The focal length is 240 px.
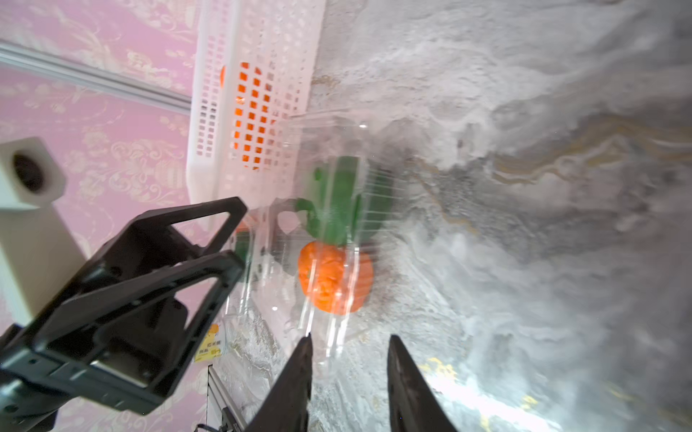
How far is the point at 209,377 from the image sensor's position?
0.694 metres

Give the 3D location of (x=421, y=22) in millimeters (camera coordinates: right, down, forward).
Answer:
(58, -136, 187)

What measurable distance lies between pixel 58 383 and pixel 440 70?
26.6 cm

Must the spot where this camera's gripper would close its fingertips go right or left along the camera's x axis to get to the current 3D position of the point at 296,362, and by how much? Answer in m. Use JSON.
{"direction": "left", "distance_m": 0.017}

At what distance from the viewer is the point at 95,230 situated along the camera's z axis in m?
0.599

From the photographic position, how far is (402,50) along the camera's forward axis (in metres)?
0.200

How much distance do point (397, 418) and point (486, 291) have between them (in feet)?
0.296

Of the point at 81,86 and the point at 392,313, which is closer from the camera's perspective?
the point at 392,313

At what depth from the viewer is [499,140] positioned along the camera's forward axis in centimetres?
14.0

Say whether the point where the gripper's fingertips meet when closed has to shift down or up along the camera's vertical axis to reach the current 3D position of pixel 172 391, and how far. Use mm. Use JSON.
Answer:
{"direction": "down", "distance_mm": 41}

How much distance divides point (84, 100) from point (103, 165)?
15.5cm

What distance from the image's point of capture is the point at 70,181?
58.0 cm

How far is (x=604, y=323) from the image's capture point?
104 mm

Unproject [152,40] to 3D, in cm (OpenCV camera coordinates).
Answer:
(-43.5, -35.8, 54.4)

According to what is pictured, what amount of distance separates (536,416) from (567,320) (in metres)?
0.049

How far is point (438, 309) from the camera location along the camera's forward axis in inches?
6.43

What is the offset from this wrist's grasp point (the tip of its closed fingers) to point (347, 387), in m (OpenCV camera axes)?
(0.001, 0.105, 0.136)

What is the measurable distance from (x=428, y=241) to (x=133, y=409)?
0.634 ft

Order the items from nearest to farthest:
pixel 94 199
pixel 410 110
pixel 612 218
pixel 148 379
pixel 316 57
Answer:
pixel 612 218, pixel 148 379, pixel 410 110, pixel 316 57, pixel 94 199

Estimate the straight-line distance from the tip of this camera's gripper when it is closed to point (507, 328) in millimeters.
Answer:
95

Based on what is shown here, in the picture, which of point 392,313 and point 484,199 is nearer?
point 484,199

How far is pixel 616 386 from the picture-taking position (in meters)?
0.100

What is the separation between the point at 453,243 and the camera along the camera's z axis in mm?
158

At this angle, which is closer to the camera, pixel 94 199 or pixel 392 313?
pixel 392 313

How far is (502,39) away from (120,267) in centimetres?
27.0

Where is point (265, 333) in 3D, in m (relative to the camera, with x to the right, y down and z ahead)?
(-0.131, 0.185, 0.393)

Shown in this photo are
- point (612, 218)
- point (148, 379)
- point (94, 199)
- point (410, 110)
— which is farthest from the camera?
point (94, 199)
